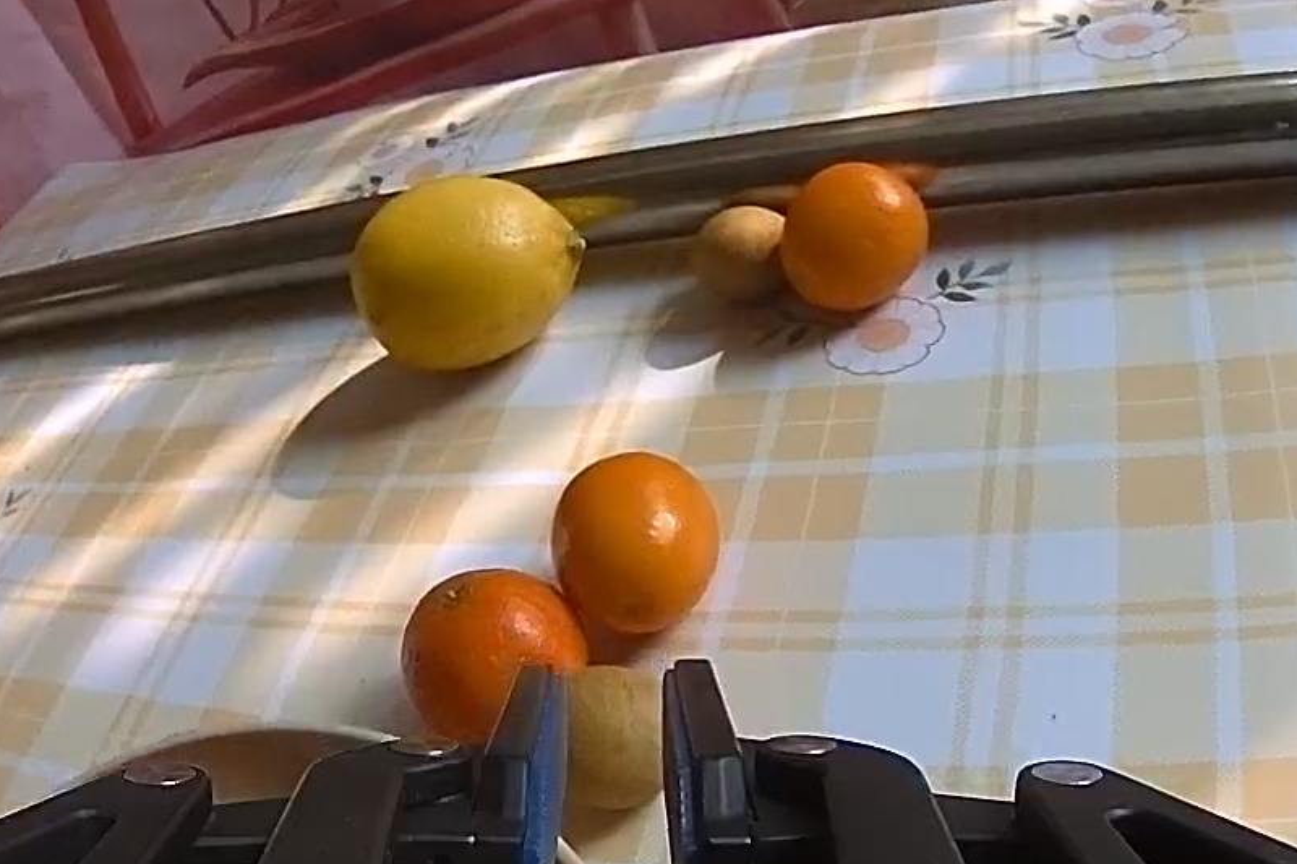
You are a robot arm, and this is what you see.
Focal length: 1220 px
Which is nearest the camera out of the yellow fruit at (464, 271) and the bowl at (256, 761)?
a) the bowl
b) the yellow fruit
a)
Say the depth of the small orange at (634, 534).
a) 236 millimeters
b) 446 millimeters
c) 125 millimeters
a)
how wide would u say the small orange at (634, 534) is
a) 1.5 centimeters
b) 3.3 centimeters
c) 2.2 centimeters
b)
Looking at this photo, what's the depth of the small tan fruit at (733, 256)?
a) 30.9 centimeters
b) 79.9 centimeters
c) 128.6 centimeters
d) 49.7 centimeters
a)
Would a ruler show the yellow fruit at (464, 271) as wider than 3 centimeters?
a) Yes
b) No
a)
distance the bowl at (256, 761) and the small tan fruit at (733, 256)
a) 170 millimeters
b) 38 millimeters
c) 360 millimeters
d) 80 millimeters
a)
